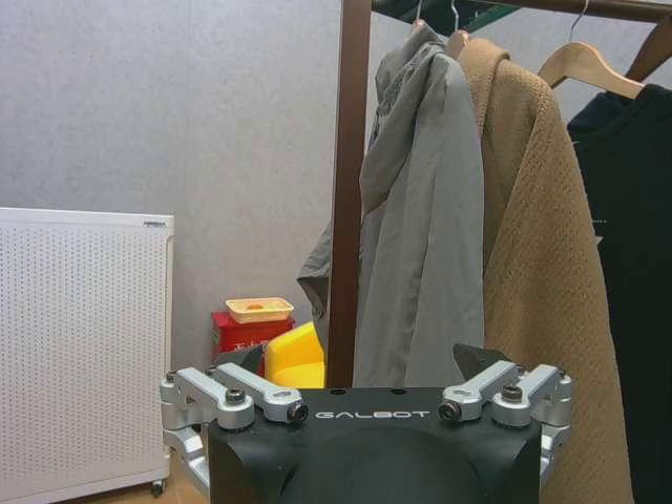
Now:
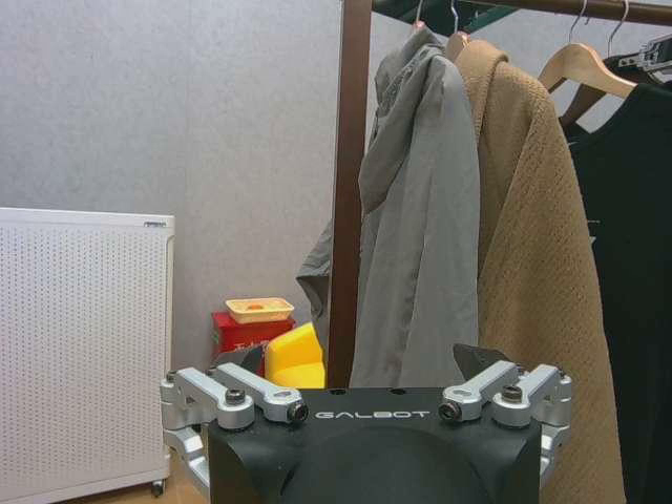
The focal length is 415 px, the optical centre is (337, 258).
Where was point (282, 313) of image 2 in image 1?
[282, 313]
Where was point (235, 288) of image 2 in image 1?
[235, 288]
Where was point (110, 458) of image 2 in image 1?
[110, 458]
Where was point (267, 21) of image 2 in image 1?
[267, 21]
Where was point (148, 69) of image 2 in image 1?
[148, 69]
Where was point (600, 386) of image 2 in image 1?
[605, 387]
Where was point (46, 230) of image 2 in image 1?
[46, 230]
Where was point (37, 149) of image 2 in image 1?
[36, 149]
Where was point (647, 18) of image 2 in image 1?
[650, 16]
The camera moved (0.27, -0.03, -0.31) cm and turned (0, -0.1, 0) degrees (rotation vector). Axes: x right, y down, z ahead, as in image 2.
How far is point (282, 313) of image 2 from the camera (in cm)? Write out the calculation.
Match in image 1: (282, 313)
Lens distortion: small
Without the rotation = (282, 313) rotated by (0, 0.1, 0) degrees = (283, 313)
Parallax in x = 283 - 282 = 1 px, too small to triangulate
Estimated depth ~ 202.7 cm
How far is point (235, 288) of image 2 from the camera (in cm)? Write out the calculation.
Match in image 1: (235, 288)
Lens distortion: small
Without the rotation = (235, 288) rotated by (0, 0.1, 0) degrees = (236, 288)
Parallax in x = 236 - 235 = 1 px, too small to triangulate
Estimated depth ~ 202.9 cm
